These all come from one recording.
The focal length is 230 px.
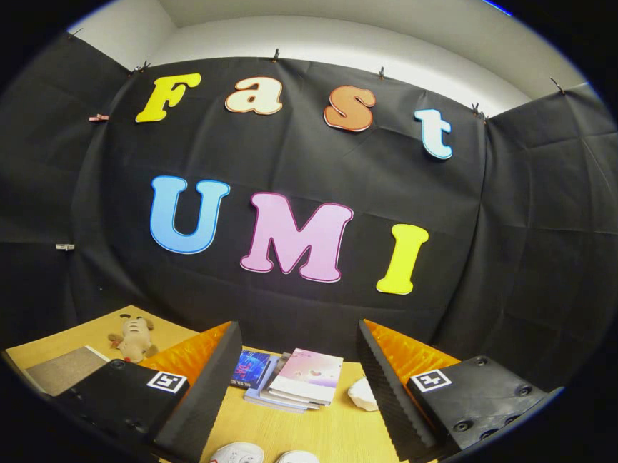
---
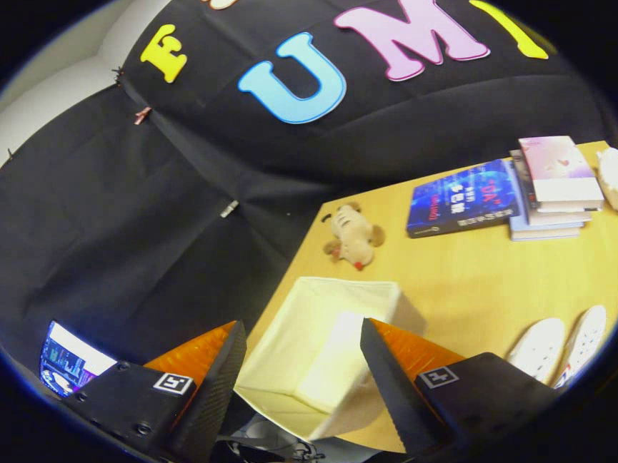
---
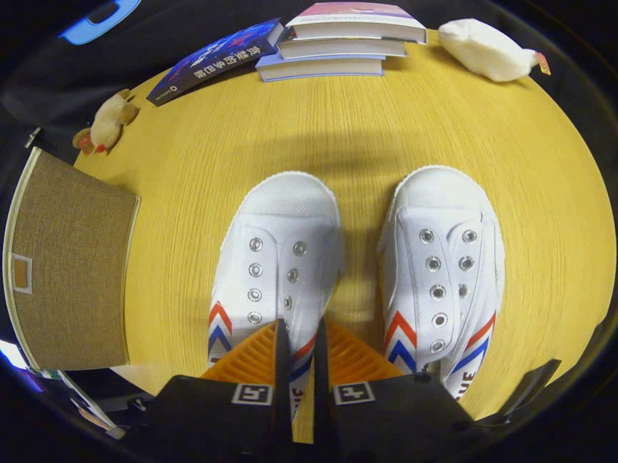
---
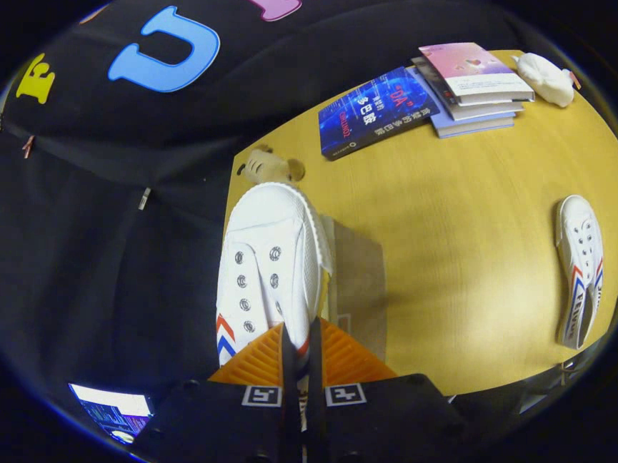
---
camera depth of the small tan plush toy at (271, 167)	54.1 cm
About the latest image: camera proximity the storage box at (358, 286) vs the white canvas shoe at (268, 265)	the white canvas shoe
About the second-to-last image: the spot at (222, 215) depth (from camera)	21.7 cm
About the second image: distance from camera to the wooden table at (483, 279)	33.3 cm
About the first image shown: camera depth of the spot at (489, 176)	85.1 cm
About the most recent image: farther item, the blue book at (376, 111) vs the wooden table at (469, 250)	the blue book
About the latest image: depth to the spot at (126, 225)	79.8 cm
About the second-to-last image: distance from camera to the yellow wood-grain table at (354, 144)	20.2 cm
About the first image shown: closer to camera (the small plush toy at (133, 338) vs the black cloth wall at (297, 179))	the small plush toy
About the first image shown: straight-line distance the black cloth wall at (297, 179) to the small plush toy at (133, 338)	83.3 cm
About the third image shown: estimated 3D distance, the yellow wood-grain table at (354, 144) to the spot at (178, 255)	21.7 cm
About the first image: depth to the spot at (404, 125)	83.9 cm
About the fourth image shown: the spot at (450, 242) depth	31.2 cm
